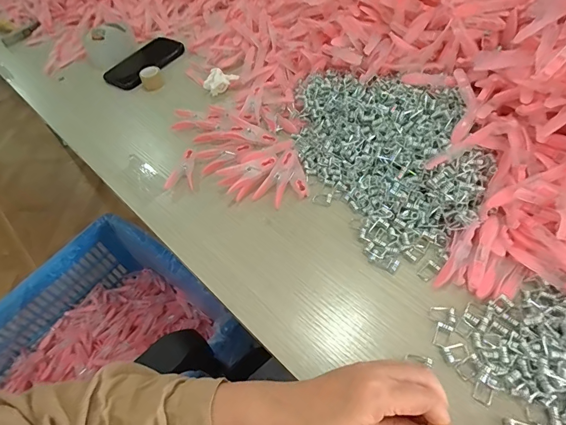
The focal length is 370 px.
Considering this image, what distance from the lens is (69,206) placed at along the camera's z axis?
4.494 ft

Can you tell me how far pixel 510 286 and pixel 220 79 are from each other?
1.622 feet

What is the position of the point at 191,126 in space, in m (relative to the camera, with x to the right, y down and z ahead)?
(-0.137, -0.130, 0.550)

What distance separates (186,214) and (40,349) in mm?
680

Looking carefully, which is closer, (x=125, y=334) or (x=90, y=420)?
(x=90, y=420)

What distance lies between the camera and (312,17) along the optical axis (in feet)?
1.93

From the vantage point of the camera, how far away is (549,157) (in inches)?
14.47

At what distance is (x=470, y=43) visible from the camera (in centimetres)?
44.2

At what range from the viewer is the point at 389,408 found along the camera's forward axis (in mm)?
255

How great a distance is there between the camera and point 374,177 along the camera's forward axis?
0.44 meters

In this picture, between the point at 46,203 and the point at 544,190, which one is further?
the point at 46,203

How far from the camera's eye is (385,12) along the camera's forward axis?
53.4 cm

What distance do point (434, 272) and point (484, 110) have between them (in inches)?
7.29

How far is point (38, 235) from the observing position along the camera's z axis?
1.35 meters

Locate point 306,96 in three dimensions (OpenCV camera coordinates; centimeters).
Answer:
(3.5, -16.9, 53.5)

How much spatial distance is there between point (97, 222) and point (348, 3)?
73.5 centimetres

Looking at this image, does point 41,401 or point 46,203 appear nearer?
point 41,401

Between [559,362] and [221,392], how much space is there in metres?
0.27

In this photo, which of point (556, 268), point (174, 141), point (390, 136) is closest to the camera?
point (556, 268)

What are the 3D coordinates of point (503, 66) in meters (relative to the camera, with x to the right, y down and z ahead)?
(0.239, -0.158, 0.398)

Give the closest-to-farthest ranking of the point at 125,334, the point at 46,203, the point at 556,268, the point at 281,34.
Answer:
the point at 556,268
the point at 281,34
the point at 125,334
the point at 46,203

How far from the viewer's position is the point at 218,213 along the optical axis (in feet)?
1.47

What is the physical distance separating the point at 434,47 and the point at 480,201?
0.21 meters
